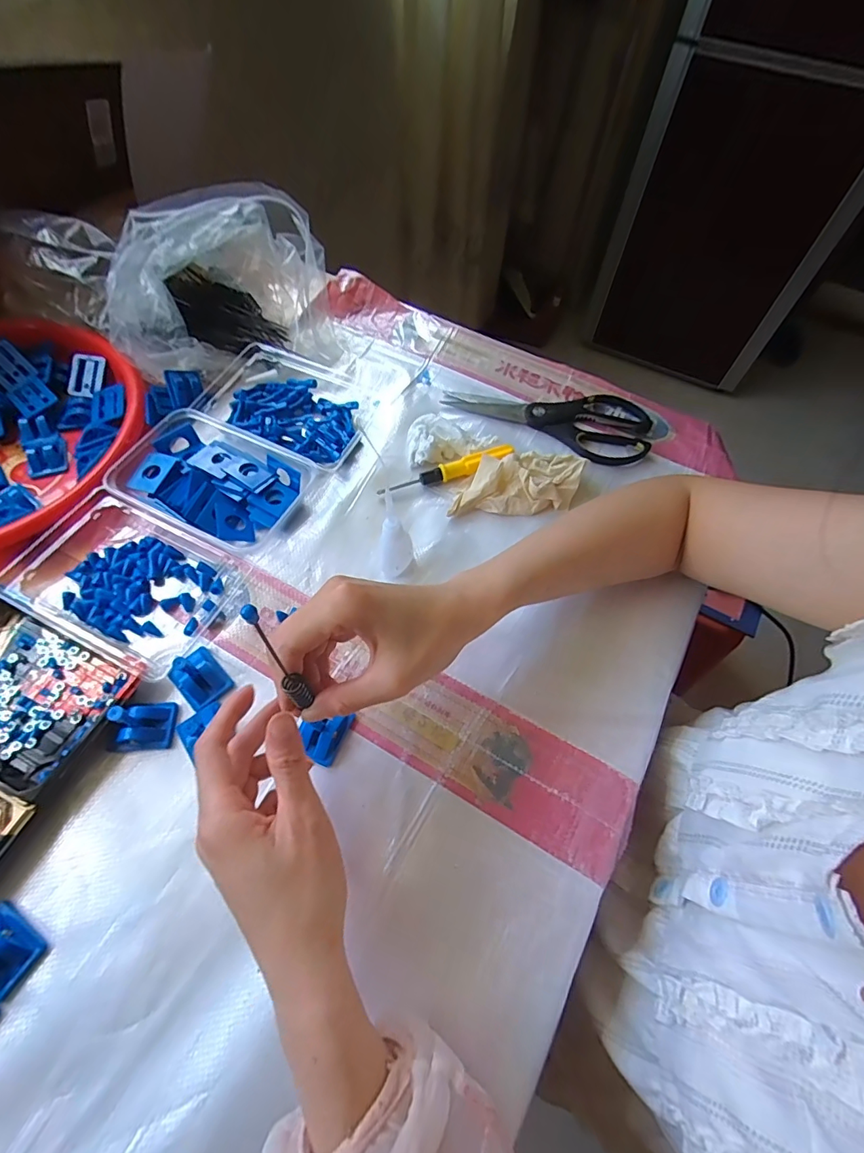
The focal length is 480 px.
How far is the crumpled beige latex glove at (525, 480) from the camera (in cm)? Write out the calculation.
Edge pixels: (462, 485), (580, 484)
True size across the line of sight ≈ 11.3 cm
Size in the image = √((580 - 462)² + (485 - 484)²) = 118 px
Distance = focal length × true size / size in the image = 480 × 11.3 / 118 = 46.0 cm
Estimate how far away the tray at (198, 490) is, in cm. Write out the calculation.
Edge pixels: (139, 442), (290, 517)
True size across the line of sight ≈ 15.8 cm
Size in the image = √((290 - 139)² + (517 - 442)²) = 169 px
Distance = focal length × true size / size in the image = 480 × 15.8 / 169 = 44.9 cm
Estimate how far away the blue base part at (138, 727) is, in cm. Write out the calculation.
Edge pixels: (106, 718), (178, 714)
True size across the line of sight ≈ 5.1 cm
Size in the image = √((178 - 106)² + (718 - 714)²) = 72 px
Distance = focal length × true size / size in the image = 480 × 5.1 / 72 = 34.0 cm
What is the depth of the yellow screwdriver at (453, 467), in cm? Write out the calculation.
Edge pixels: (380, 495), (512, 446)
True size across the line of sight ≈ 13.9 cm
Size in the image = √((512 - 380)² + (495 - 446)²) = 141 px
Distance = focal length × true size / size in the image = 480 × 13.9 / 141 = 47.3 cm
